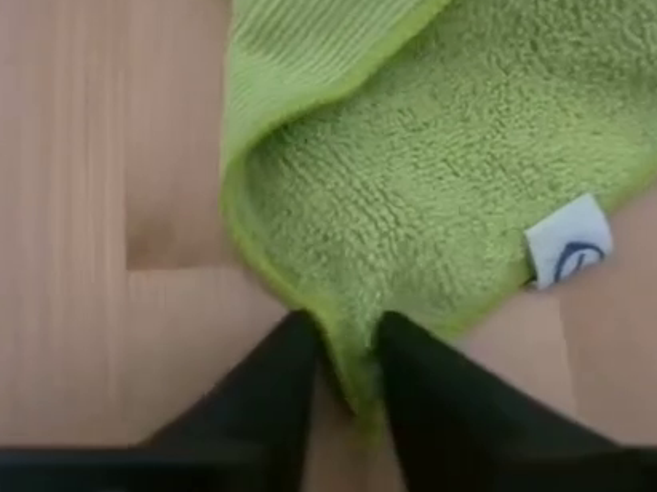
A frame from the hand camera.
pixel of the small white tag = (569, 238)
